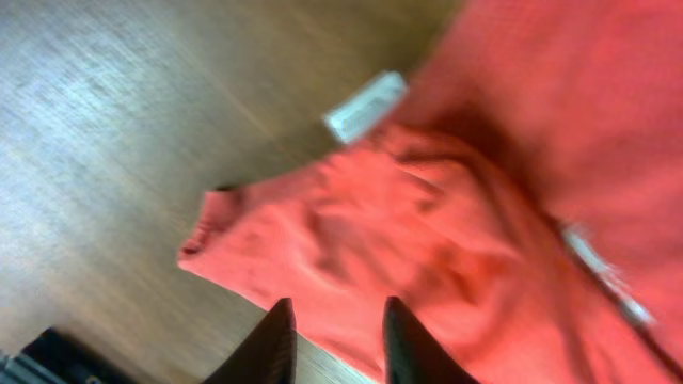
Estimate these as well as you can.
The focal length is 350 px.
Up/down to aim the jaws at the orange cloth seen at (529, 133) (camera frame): up
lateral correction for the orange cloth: right
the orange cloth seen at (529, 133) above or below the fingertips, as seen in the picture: above
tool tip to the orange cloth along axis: 6.5 centimetres
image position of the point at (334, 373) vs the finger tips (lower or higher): lower
